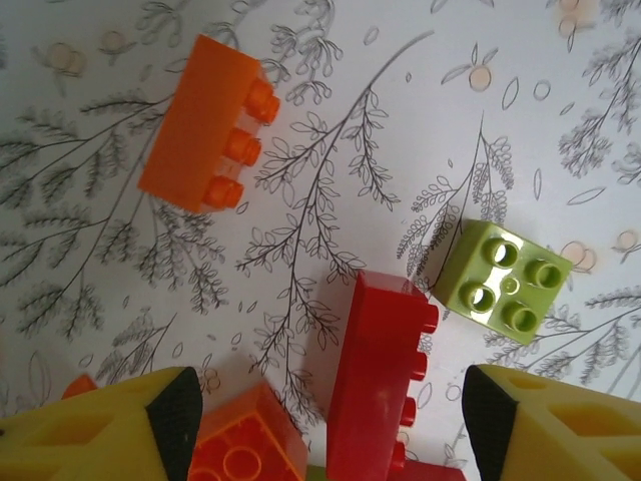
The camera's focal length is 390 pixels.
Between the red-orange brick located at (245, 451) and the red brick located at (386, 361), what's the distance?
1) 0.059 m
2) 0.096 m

1

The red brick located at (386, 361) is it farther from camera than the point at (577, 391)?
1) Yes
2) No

1

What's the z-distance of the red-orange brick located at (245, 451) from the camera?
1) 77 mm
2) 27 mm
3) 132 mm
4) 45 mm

3

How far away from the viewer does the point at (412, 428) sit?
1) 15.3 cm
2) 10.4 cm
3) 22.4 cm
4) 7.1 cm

1

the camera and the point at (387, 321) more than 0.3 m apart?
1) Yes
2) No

2

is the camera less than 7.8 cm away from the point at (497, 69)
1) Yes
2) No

2

